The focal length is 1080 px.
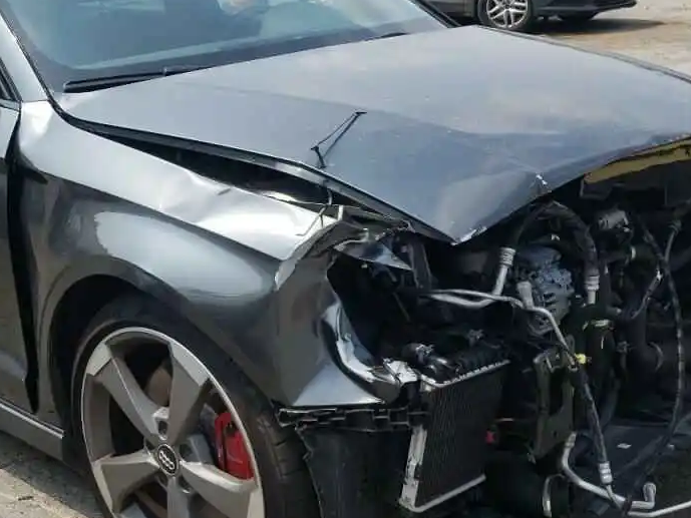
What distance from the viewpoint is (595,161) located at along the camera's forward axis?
2435 mm

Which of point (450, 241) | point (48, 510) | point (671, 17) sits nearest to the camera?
point (450, 241)

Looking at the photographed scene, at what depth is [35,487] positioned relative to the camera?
3.25 m

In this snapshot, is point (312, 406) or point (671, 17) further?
point (671, 17)

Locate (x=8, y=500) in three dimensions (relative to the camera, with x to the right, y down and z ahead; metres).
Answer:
(-1.02, 0.73, 3.18)

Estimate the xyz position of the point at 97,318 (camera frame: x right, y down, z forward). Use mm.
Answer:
(-613, 147, 2632)

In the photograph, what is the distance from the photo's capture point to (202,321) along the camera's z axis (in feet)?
7.58

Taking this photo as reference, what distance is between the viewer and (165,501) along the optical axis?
275 cm

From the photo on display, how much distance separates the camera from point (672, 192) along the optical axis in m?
2.84

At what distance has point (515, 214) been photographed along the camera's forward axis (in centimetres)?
235

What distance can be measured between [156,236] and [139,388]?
438 millimetres

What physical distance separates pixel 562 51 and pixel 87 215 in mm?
1594

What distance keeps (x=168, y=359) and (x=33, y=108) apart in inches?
30.3

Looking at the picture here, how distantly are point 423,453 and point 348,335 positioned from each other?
0.92 ft

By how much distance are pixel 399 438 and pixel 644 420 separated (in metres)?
0.94

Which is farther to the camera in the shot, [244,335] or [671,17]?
[671,17]

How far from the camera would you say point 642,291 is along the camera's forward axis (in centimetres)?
280

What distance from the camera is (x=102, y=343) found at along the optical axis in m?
2.63

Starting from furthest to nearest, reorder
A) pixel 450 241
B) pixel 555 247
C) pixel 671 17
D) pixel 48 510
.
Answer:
pixel 671 17, pixel 48 510, pixel 555 247, pixel 450 241

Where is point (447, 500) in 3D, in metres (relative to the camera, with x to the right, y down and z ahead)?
(0.21, 0.51, 2.33)

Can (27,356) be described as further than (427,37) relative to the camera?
No

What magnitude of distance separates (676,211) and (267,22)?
1.32m

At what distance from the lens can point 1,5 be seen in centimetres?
293
